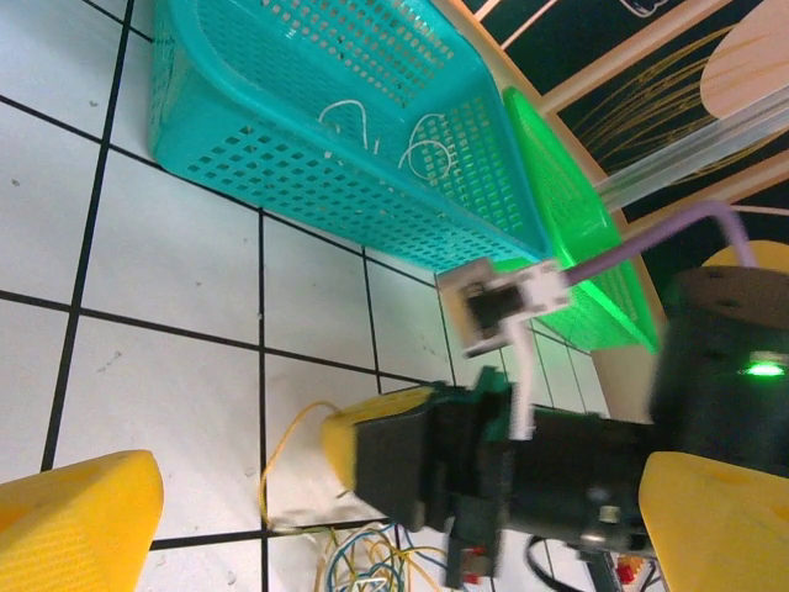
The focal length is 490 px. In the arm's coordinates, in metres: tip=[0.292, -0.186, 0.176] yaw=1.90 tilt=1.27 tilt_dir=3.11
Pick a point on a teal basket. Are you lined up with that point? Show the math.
Teal basket: pixel (322, 52)
Where the gripper would land, going straight down: (65, 563)
Error right in the image ≈ 0.051 m
Error up in the image ≈ 0.422 m
Image right, in the arm's axes = (cos(yaw), sin(yaw)) = (cos(1.90), sin(1.90)) = (-0.323, 0.946)
Image up, in the arm's axes = (-sin(yaw), cos(yaw)) = (-0.946, -0.323)
Move = error right · image right + error up · image up = 0.051 · (-0.323, 0.946) + 0.422 · (-0.946, -0.323) = (-0.416, -0.088) m
Goal = tip + move = (0.292, -0.186) + (-0.416, -0.088) = (-0.124, -0.274) m
Length of the move = √((-0.416)² + (-0.088)²) = 0.425 m
Lined up (within 0.02 m)? 0.425 ≥ 0.02, so no
